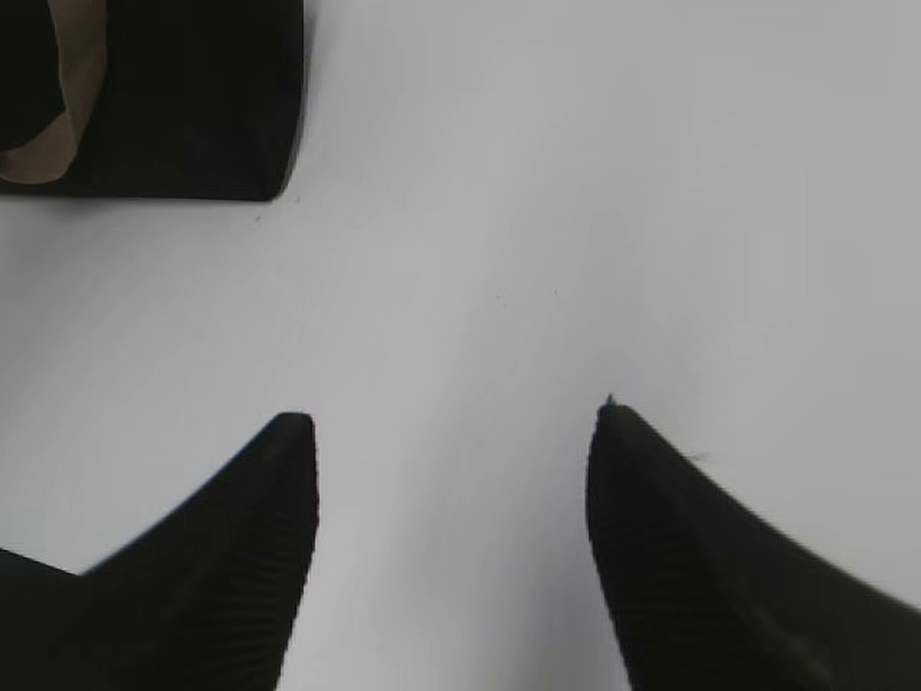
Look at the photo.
Relative to where the jaws point in the wrist view, the bag located at column 52, row 39 is 5.4 cm up.
The bag located at column 52, row 39 lies ahead of the gripper tips, along the gripper axis, by 27.4 cm.
For alignment with the bag located at column 52, row 39, the direction of travel is left.
